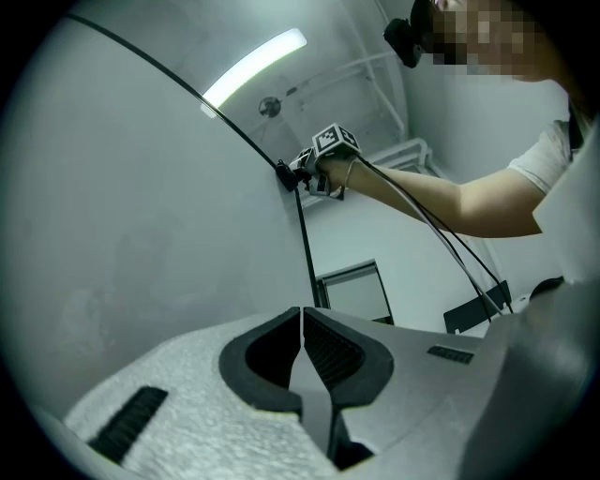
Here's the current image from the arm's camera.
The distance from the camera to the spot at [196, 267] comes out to 0.12 m.
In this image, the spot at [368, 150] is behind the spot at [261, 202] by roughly 1.52 m.
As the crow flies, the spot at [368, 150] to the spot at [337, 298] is 2.17 m.
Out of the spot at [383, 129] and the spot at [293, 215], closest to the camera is the spot at [293, 215].
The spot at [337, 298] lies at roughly 1.75 m from the camera.
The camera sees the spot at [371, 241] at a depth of 1.65 m.
